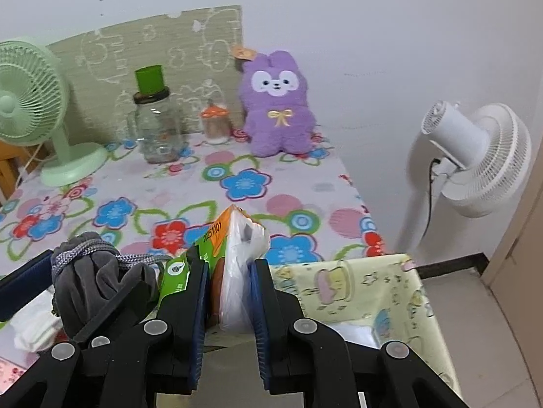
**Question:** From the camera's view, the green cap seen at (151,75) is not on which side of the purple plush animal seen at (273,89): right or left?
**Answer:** right

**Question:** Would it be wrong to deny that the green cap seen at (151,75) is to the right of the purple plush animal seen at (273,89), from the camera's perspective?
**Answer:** no

